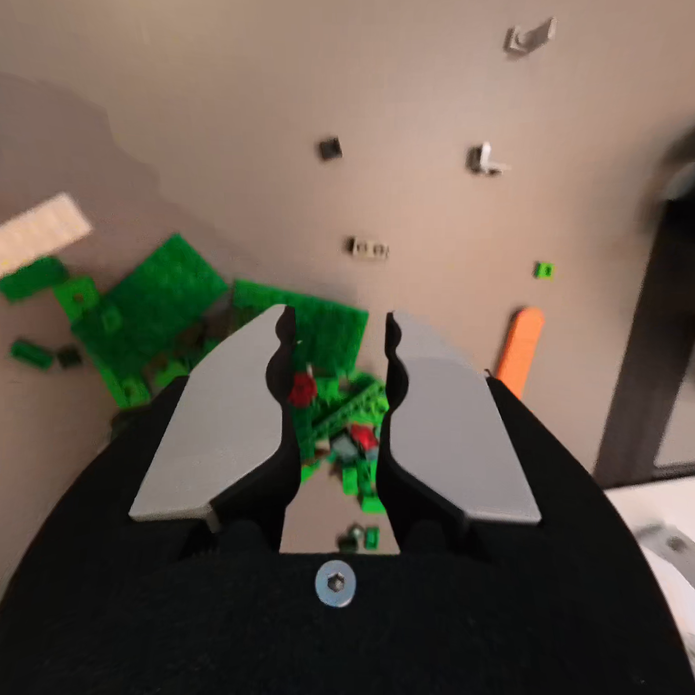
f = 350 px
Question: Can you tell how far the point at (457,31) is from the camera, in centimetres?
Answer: Approximately 14.5 cm

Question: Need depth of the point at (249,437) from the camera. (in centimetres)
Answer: Approximately 7.6 cm

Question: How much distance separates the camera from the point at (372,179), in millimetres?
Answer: Approximately 159 mm

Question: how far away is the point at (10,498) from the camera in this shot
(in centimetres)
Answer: Approximately 18.1 cm

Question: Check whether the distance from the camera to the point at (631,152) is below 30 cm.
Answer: Yes

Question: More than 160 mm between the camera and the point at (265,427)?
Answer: No

